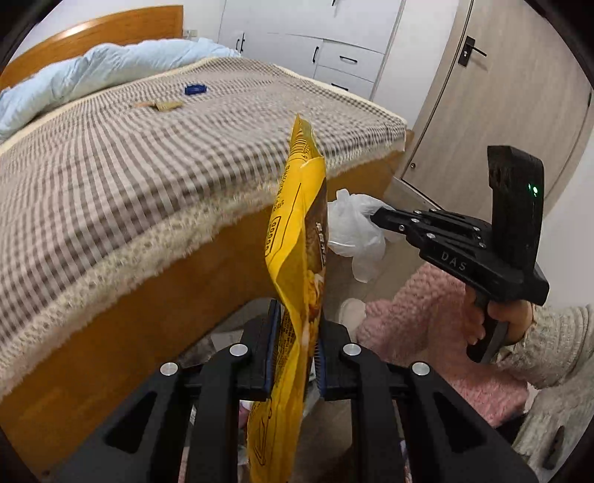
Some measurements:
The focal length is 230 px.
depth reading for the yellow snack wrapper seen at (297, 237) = 92 millimeters
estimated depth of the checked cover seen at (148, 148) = 184 millimeters
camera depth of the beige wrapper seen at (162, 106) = 290 millimeters
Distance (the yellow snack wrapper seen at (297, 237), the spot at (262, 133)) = 202 millimeters
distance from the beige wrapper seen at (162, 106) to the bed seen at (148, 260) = 314 millimeters
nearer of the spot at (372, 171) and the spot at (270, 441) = the spot at (270, 441)
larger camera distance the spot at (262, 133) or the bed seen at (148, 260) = the spot at (262, 133)
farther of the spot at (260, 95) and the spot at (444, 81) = the spot at (444, 81)
